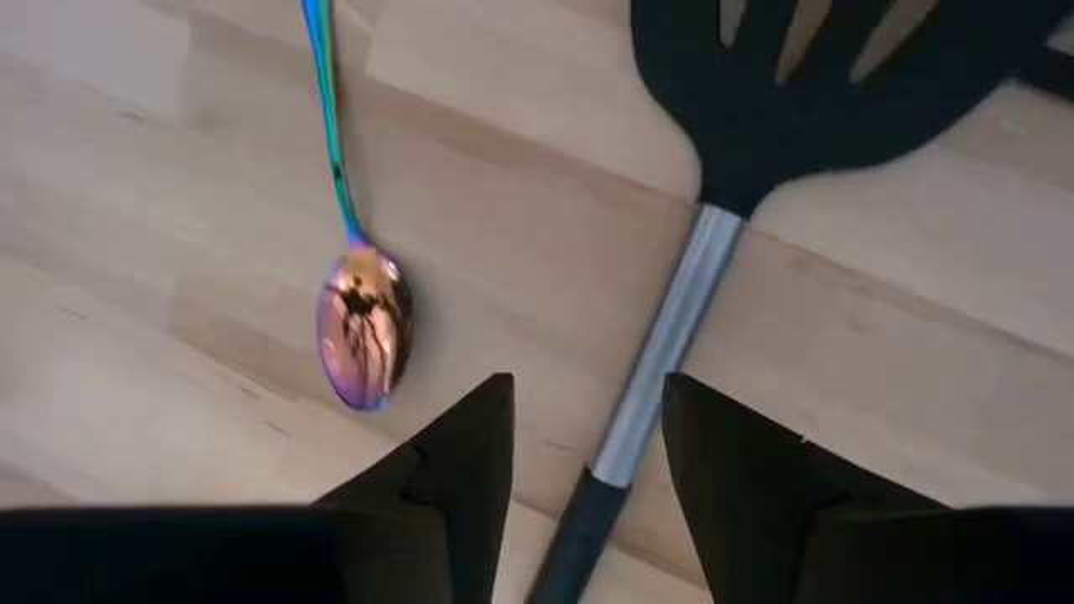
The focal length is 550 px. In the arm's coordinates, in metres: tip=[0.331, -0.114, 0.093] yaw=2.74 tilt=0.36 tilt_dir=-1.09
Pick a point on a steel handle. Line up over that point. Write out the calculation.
Steel handle: pixel (658, 354)
Going straight down, the gripper lands at: (643, 325)
Offset right in the picture ≈ 0.007 m
Offset up in the picture ≈ -0.008 m
Picture right, in the arm's axes = (cos(yaw), sin(yaw)) = (cos(2.74), sin(2.74)) = (-0.920, 0.391)
Picture up, in the arm's axes = (-sin(yaw), cos(yaw)) = (-0.391, -0.920)
Move = offset right * picture right + offset up * picture up = 0.007 * (-0.920, 0.391) + (-0.008) * (-0.391, -0.920) = (-0.003, 0.010) m
New position = tip + move = (0.331, -0.114) + (-0.003, 0.010) = (0.328, -0.104) m
Distance to move = sqrt((-0.003)^2 + 0.010^2) = 0.010 m
Lined up to begin with (within 0.02 m)? 0.010 < 0.02, so yes
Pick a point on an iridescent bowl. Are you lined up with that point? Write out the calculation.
Iridescent bowl: pixel (361, 328)
Going straight down, the gripper lands at: (643, 325)
Offset right in the picture ≈ -0.103 m
Offset up in the picture ≈ 0.000 m
Picture right, in the arm's axes = (cos(yaw), sin(yaw)) = (cos(2.74), sin(2.74)) = (-0.920, 0.391)
Picture up, in the arm's axes = (-sin(yaw), cos(yaw)) = (-0.391, -0.920)
Move = offset right * picture right + offset up * picture up = -0.103 * (-0.920, 0.391) + 0.000 * (-0.391, -0.920) = (0.095, -0.040) m
New position = tip + move = (0.331, -0.114) + (0.095, -0.040) = (0.426, -0.154) m
Distance to move = sqrt(0.095^2 + (-0.040)^2) = 0.103 m
Lined up (within 0.02 m)? 0.103 >= 0.02, so no
